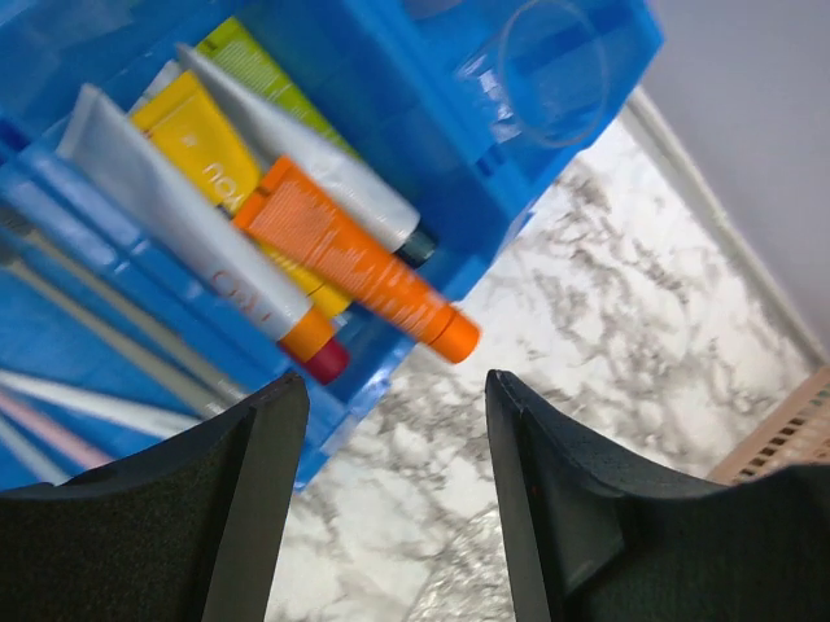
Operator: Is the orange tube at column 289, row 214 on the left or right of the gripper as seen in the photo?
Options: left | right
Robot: left
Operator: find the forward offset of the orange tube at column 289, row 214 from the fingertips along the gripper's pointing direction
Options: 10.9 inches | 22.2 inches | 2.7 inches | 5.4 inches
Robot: 5.4 inches
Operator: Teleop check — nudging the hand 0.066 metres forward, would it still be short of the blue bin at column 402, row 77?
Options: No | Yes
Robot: Yes
